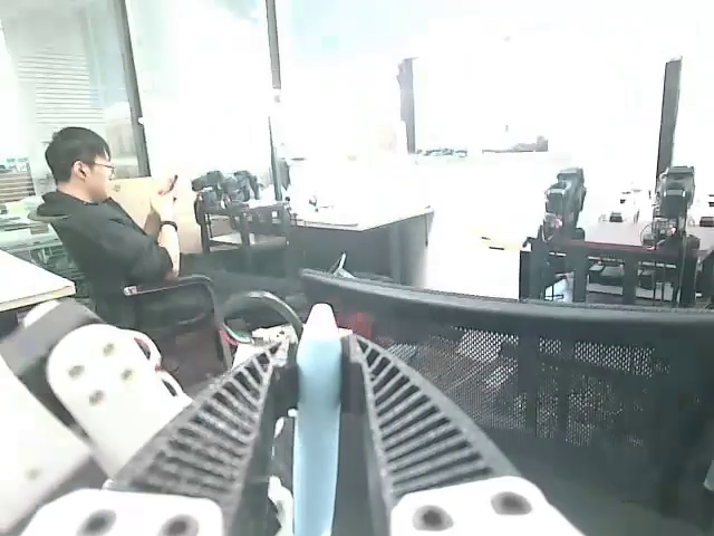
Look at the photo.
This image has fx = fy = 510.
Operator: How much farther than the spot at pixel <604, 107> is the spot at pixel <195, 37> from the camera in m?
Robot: 1.17
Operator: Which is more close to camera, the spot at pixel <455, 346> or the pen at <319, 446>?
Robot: pen at <319, 446>
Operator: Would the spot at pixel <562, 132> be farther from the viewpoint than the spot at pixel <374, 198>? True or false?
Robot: False.
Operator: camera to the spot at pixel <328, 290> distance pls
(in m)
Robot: 0.57
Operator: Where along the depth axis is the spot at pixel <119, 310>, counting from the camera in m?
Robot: 1.82
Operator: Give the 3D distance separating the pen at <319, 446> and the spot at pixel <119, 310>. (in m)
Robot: 1.89
